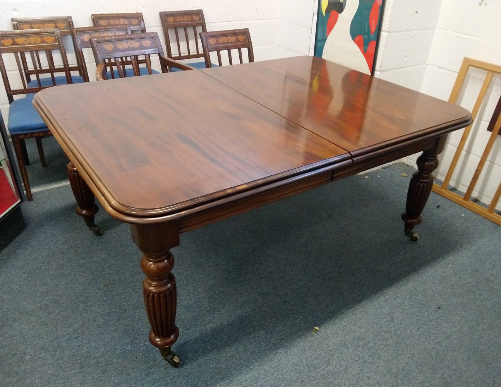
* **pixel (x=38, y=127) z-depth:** 3.37 m
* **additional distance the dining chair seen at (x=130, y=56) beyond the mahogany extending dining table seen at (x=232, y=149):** 1.04 m
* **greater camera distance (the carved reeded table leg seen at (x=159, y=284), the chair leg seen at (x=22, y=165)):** The chair leg
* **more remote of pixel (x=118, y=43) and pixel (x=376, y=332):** Pixel (x=118, y=43)
